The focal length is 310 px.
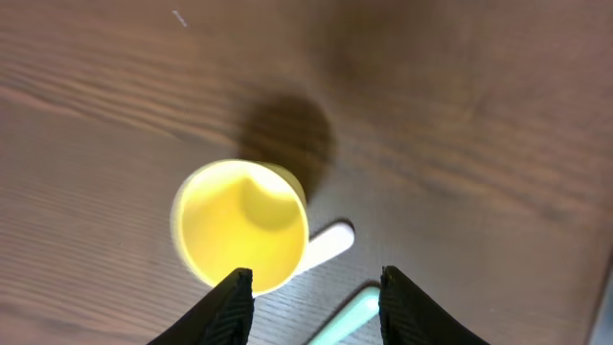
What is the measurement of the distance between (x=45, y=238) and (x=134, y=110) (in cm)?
14.6

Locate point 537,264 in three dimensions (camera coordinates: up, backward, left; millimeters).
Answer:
(-73, -245, -182)

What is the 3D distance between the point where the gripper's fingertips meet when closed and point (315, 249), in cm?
16.0

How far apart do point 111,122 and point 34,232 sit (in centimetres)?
12.8

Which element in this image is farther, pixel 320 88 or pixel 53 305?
pixel 53 305

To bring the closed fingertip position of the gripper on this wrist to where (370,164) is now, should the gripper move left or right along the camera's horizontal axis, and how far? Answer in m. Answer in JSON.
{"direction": "right", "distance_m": 0.049}

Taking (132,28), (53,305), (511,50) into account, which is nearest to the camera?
(511,50)

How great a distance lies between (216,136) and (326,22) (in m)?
0.123

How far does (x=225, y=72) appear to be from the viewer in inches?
9.69

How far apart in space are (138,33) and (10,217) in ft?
0.669

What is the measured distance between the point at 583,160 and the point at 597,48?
0.081 metres

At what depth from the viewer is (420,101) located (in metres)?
0.237

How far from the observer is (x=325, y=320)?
0.265m

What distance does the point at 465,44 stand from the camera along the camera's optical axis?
0.752 ft

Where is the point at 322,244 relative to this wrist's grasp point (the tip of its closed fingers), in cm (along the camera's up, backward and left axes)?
(-2.4, -15.6, -1.2)

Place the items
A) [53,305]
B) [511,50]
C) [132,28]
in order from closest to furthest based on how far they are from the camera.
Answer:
[511,50]
[132,28]
[53,305]

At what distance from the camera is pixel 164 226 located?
266mm

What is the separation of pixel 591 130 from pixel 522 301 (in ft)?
0.465

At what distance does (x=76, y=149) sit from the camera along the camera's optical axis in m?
0.265

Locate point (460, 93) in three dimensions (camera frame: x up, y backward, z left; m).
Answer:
(0.060, -0.234, -0.114)

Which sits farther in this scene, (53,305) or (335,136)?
(53,305)

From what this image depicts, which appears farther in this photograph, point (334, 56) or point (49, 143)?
point (49, 143)

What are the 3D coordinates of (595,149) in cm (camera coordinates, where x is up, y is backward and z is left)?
(1.7, -23.0, -21.4)

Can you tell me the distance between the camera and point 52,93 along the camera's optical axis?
260mm

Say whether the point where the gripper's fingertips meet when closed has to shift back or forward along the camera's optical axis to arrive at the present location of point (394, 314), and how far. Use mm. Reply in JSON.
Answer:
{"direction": "back", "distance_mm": 17}

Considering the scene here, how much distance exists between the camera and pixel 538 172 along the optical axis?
236mm

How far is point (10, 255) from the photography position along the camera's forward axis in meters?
0.282
